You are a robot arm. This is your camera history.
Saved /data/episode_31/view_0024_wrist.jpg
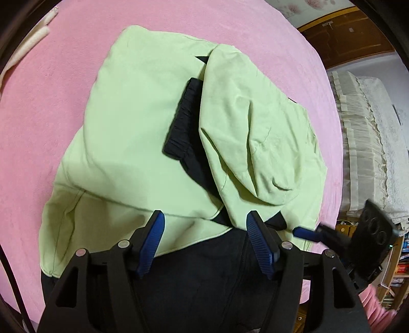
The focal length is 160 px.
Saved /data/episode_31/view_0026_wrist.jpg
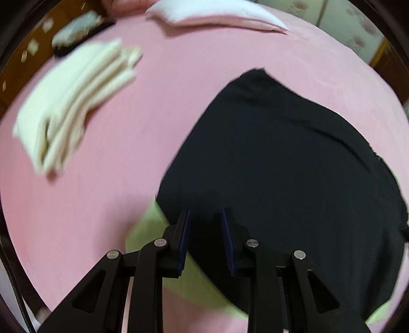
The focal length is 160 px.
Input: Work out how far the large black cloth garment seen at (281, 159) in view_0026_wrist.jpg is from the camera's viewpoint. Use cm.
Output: The camera is 12.9 centimeters from the large black cloth garment seen at (281, 159) in view_0026_wrist.jpg.
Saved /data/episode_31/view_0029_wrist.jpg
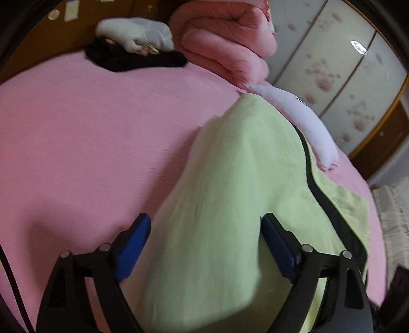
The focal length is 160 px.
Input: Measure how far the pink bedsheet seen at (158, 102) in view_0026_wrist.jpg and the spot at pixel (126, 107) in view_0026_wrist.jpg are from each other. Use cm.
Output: My estimate is 5.4 centimeters.
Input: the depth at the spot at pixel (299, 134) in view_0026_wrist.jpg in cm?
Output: Roughly 13.5 centimeters from the viewpoint.
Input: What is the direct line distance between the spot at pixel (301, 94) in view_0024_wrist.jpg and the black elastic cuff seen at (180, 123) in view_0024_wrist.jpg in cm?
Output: Just about 44.8 centimeters.
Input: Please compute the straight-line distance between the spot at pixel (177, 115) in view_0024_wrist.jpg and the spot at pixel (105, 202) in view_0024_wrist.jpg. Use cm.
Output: Around 12.4 centimeters.
